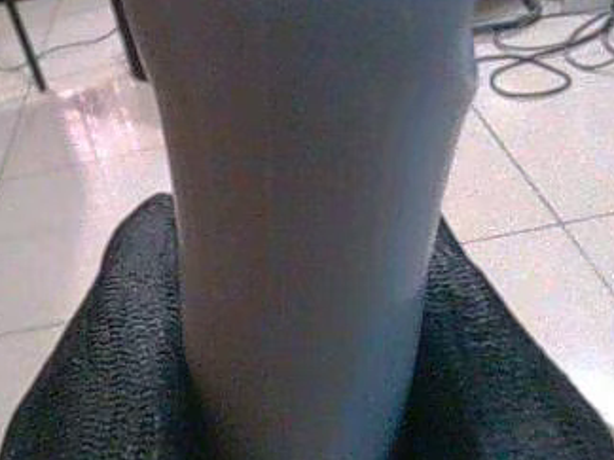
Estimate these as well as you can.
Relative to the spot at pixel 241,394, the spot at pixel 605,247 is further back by 113 centimetres.
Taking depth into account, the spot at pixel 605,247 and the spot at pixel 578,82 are 49 centimetres apart.
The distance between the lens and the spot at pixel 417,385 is 7 centimetres.
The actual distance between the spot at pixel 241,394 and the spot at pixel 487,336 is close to 2 centimetres.
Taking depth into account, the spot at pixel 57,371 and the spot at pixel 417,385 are 3 centimetres apart.
